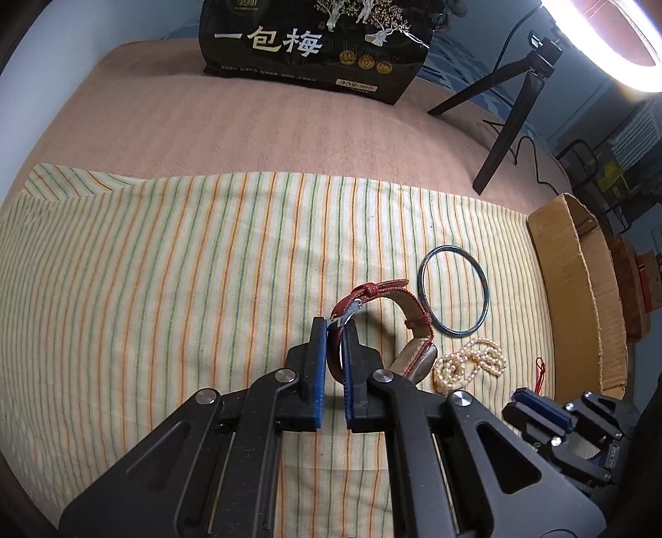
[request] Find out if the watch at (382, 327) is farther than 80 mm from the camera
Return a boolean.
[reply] True
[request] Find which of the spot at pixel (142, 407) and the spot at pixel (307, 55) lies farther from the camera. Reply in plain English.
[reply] The spot at pixel (307, 55) sits farther back.
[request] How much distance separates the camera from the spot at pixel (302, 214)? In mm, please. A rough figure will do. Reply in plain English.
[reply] Its depth is about 159 mm.
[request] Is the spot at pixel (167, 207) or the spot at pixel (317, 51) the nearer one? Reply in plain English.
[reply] The spot at pixel (167, 207) is nearer the lens.
